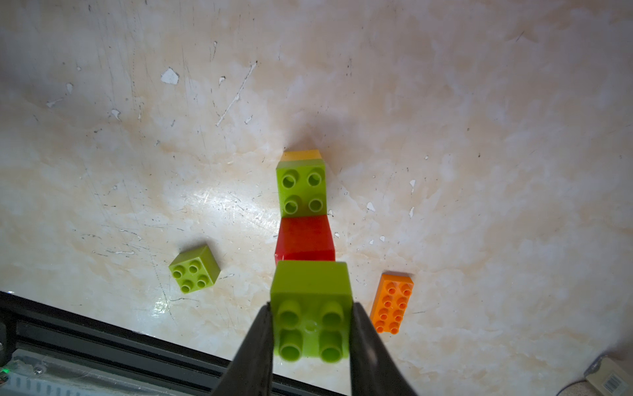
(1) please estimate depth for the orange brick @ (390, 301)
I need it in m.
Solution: 0.233
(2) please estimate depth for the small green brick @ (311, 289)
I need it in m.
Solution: 0.086
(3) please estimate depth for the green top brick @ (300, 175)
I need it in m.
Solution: 0.142
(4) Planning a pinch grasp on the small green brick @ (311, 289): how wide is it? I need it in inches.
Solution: 1.2
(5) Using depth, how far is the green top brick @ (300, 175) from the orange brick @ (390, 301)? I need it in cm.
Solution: 17.5
